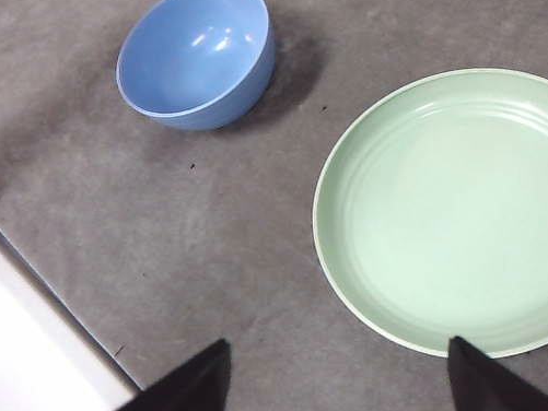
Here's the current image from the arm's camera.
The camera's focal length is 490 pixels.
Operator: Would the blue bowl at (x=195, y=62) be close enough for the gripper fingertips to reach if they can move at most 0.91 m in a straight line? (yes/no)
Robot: yes
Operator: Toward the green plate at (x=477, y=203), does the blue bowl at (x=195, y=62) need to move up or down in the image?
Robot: down
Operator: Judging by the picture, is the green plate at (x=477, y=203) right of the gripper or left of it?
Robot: right
